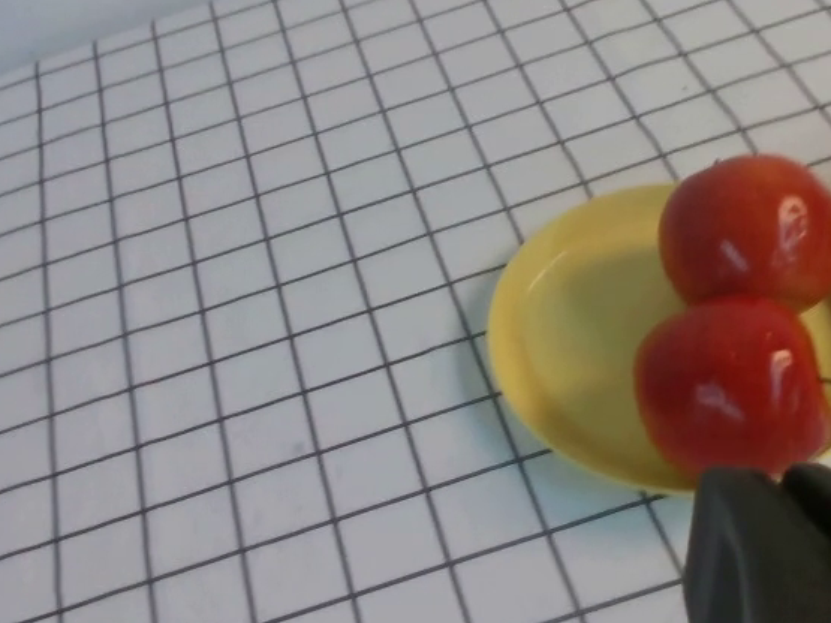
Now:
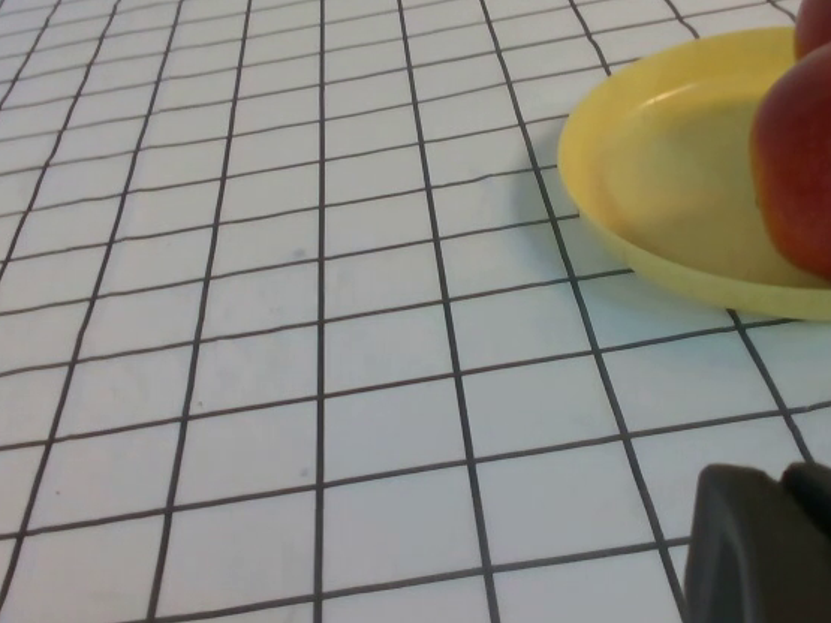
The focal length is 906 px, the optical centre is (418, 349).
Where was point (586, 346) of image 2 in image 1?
[538, 528]
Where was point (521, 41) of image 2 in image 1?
[431, 176]
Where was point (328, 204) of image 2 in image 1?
[308, 388]
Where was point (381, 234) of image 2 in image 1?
[360, 420]
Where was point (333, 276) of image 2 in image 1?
[332, 470]
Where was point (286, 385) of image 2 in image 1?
[323, 587]
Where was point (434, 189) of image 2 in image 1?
[392, 365]
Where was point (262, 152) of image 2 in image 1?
[236, 328]
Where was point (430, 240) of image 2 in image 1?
[401, 425]
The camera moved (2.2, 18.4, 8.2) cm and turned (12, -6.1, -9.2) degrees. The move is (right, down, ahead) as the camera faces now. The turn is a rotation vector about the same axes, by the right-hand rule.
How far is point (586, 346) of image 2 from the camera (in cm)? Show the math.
Match in image 1: (538, 528)
Lens distortion: small
With the camera's turn undone = (538, 528) rotated by (-12, 6.1, 9.2) degrees = (601, 769)
Shift in y = 769 − 346 = 423 px
Pixels from centre = 769 − 349 = 420 px
Depth = (focal length × move down − pixels from centre × move ahead) / shift = (906 × 18.4 − 420 × 8.2) / 423 = (16670.4 − 3444) / 423 = 13226.4 / 423 = 31.3 cm
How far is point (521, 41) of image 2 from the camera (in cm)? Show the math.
Match in image 1: (431, 176)
Lens distortion: small
With the camera's turn undone = (431, 176) rotated by (-12, 6.1, 9.2) degrees = (539, 379)
Shift in y = 379 − 41 = 338 px
Pixels from centre = 379 − 349 = 30 px
Depth = (focal length × move down − pixels from centre × move ahead) / shift = (906 × 18.4 − 30 × 8.2) / 338 = (16670.4 − 246) / 338 = 16424.4 / 338 = 48.6 cm
